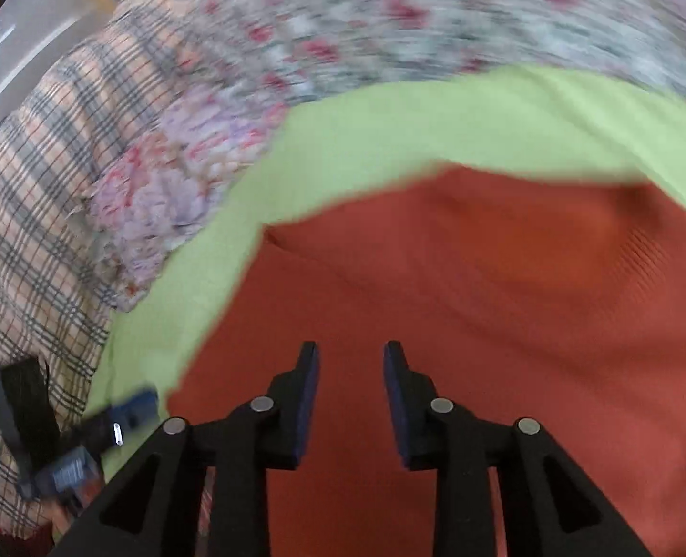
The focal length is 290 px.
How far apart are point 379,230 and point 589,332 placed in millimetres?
155

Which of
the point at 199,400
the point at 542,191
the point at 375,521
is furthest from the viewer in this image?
the point at 199,400

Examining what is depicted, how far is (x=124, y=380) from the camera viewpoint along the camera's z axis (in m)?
0.337

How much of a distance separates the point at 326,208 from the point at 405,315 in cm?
12.5

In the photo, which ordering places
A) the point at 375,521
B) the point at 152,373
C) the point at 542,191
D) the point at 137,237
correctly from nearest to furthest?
the point at 375,521
the point at 542,191
the point at 152,373
the point at 137,237

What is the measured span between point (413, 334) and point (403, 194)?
0.338 feet

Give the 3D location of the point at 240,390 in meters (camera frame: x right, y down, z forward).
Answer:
(-0.079, 0.086, 0.203)

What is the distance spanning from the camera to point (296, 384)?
0.304 ft

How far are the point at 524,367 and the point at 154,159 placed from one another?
560mm

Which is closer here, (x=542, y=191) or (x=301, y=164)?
(x=542, y=191)

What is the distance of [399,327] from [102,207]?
0.542 m

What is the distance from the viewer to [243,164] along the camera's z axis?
0.429 metres

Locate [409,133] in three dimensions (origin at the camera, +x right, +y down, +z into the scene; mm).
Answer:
(60, -133, 241)

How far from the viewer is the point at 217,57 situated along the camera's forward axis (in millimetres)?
388

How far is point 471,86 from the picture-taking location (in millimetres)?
209

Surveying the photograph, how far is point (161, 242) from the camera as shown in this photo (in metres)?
0.447

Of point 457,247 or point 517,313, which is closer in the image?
point 517,313

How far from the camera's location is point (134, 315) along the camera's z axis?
16.29 inches

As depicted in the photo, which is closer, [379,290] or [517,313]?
[517,313]

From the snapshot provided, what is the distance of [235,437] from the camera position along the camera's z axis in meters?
0.066

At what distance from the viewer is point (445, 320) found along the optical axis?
156 millimetres

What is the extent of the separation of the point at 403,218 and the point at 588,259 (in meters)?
0.128

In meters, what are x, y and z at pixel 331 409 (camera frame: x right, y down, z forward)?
(-0.007, 0.078, 0.164)
